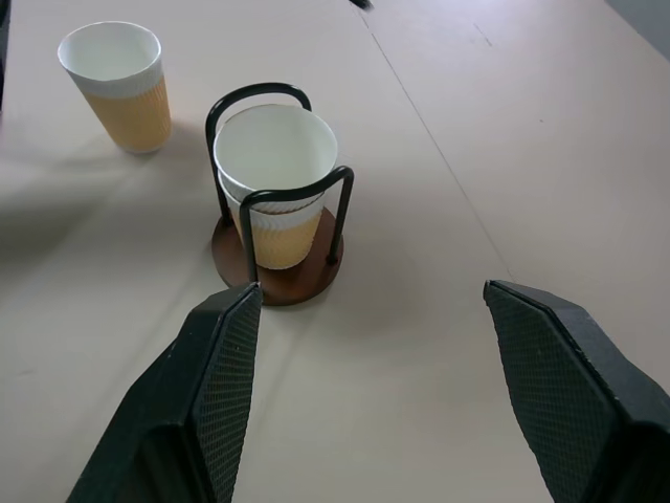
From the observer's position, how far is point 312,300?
32.0 cm

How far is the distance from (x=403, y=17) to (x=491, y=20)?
128 mm

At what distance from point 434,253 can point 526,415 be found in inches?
11.02

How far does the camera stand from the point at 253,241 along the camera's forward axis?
275 millimetres

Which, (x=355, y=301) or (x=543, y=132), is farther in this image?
(x=543, y=132)

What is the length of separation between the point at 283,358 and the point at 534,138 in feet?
1.170

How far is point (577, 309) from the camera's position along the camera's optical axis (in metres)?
0.076

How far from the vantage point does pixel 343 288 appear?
327mm

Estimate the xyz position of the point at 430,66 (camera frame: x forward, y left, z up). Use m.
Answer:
(0.487, -0.119, 0.219)

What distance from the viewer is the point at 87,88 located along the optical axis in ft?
1.002

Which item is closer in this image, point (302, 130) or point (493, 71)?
point (302, 130)

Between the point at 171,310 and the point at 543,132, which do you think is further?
the point at 543,132

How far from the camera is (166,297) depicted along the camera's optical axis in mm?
310

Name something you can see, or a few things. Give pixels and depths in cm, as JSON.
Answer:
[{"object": "holder", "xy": [276, 275], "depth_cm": 31.7}]

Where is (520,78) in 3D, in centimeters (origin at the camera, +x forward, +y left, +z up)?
(50.0, -23.2, 21.1)

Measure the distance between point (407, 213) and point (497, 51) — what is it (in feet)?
0.989

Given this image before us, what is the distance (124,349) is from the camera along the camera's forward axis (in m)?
0.288

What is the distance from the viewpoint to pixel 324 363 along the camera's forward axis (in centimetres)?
29.7
